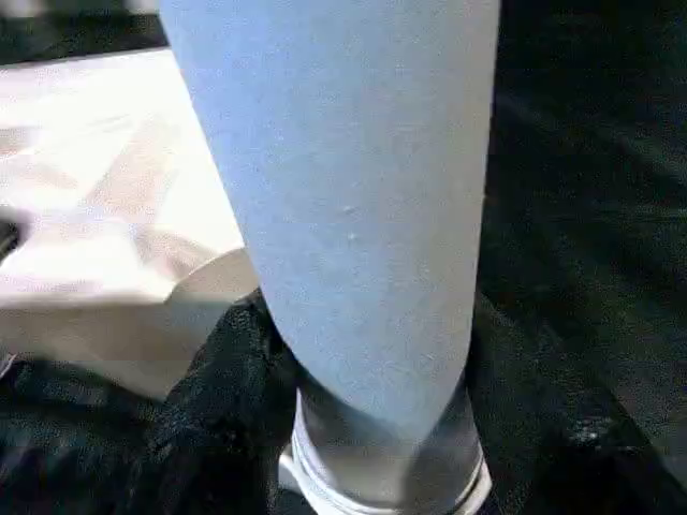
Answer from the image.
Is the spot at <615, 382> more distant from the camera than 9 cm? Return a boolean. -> True
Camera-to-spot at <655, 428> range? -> 16.6 cm.
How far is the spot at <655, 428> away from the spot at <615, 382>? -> 2.1 cm.
